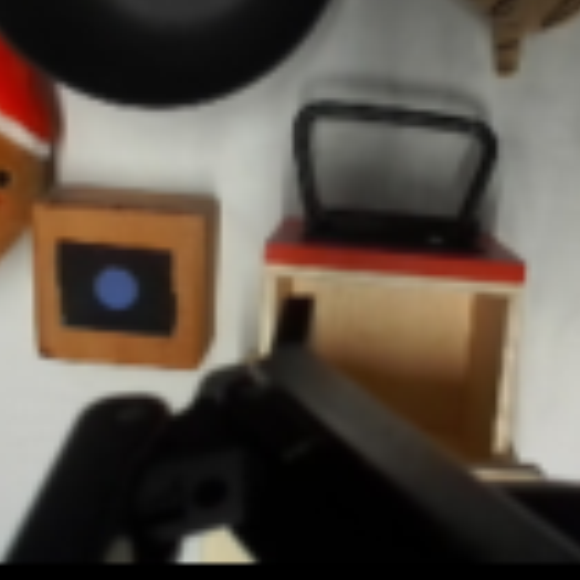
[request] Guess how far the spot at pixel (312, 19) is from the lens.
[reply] 293 mm
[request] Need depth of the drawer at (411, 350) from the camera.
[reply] 389 mm
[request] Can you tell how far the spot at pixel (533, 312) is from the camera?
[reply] 387 mm
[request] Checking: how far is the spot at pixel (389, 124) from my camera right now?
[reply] 354 mm
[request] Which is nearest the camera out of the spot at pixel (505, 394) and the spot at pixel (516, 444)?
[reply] the spot at pixel (505, 394)
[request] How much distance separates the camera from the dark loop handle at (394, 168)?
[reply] 366 mm
